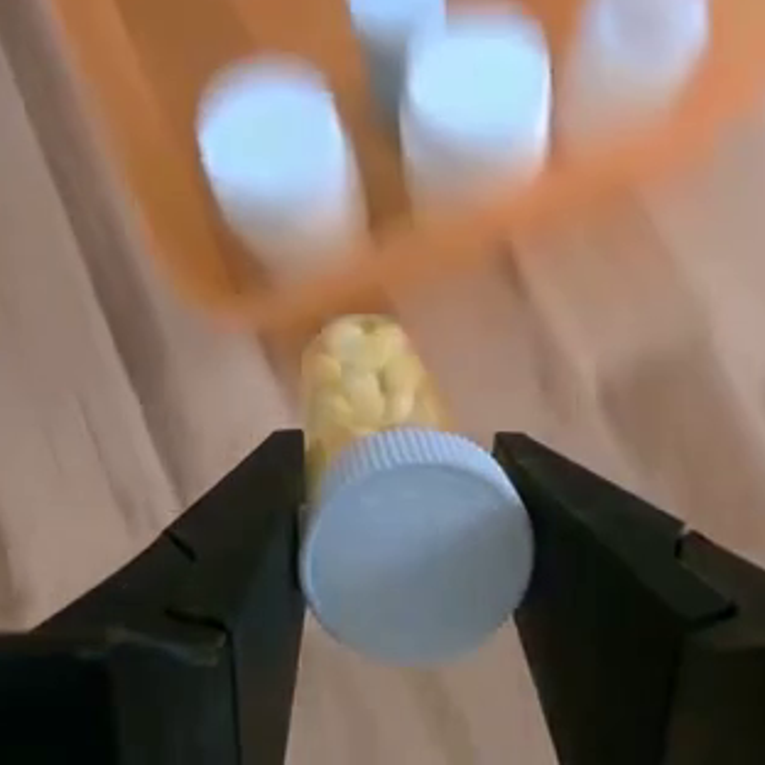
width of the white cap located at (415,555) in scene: 1.0 inches.
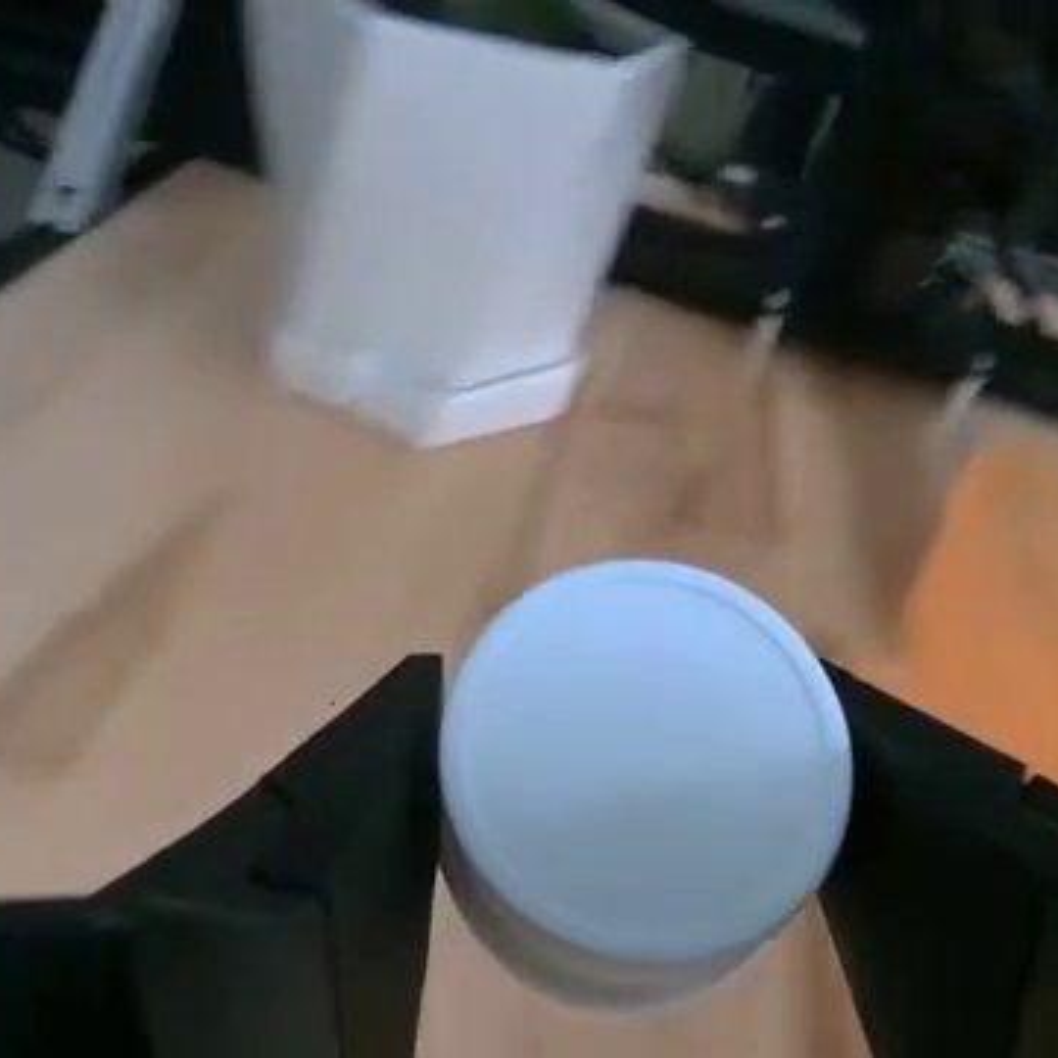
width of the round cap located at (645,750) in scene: 1.4 inches.
